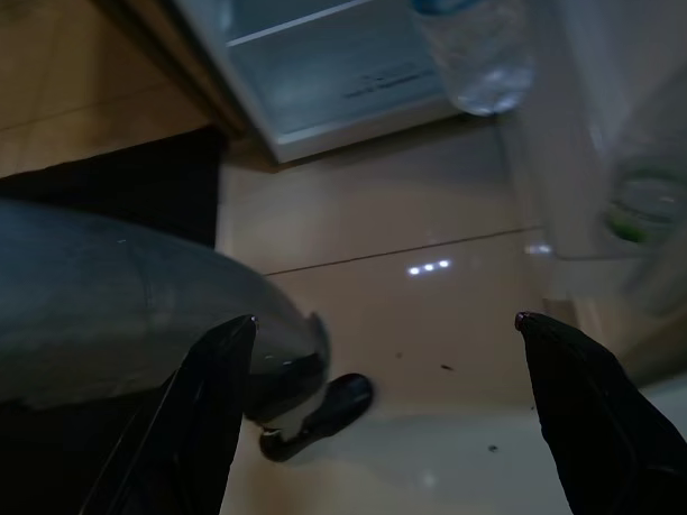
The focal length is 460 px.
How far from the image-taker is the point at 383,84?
0.708m

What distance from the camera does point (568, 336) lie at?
9.2cm

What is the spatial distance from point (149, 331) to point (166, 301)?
0.056 ft

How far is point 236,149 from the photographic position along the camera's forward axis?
914mm

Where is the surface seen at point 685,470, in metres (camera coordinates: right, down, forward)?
(0.048, 0.030, 0.064)

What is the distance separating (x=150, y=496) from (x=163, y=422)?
1.0 centimetres

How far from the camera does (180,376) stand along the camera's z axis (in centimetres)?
8.2

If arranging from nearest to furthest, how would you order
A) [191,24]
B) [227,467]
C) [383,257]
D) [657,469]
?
[657,469] → [227,467] → [191,24] → [383,257]

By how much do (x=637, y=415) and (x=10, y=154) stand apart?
1.319 meters

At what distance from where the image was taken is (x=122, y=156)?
97.2 cm

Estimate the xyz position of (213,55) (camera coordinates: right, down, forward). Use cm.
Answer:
(-17.3, -27.0, 60.4)

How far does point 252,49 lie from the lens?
2.045 feet

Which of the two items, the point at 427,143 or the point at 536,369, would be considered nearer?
the point at 536,369

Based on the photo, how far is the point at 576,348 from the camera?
0.286 feet

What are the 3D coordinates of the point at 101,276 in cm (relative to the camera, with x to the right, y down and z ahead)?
(-11.1, 0.9, 21.0)

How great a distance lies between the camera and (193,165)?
919mm

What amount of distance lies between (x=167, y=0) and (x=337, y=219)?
0.422m

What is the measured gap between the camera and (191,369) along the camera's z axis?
8.4cm

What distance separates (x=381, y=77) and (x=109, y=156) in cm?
64.0

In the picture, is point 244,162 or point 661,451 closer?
point 661,451

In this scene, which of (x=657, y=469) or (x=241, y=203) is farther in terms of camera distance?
(x=241, y=203)

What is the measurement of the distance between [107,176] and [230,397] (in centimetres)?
99.4

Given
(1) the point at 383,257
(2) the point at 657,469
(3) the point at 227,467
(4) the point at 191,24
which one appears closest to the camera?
(2) the point at 657,469
